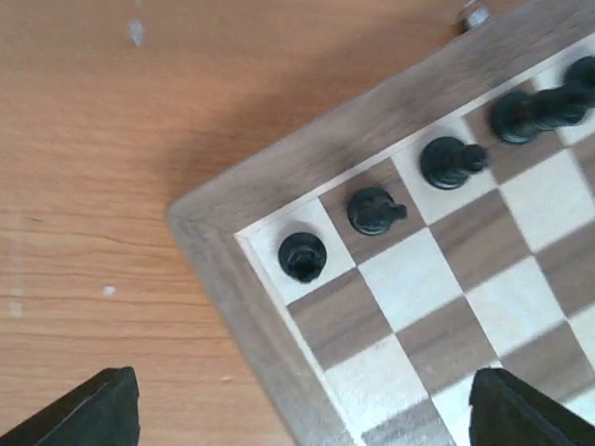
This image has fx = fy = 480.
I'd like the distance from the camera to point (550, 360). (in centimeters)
Roughly 18.5 cm

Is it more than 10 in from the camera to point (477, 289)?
Nope

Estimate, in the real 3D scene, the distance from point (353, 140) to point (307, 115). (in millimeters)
Roughly 32 mm

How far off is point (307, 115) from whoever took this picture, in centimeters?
Roughly 20.0 cm

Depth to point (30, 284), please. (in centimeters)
Roughly 20.1 cm

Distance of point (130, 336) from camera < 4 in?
Nope

